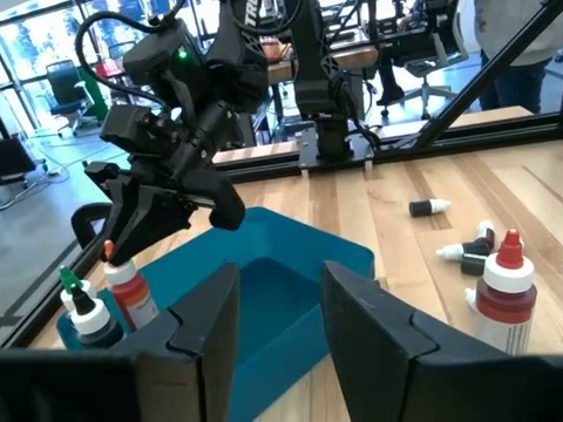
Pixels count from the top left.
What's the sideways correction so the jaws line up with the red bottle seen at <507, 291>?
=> right 158 millimetres
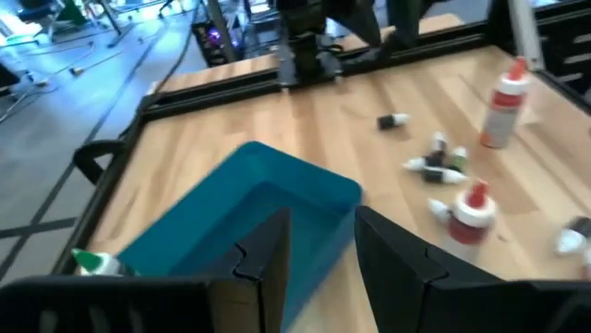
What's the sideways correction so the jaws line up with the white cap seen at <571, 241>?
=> right 250 millimetres
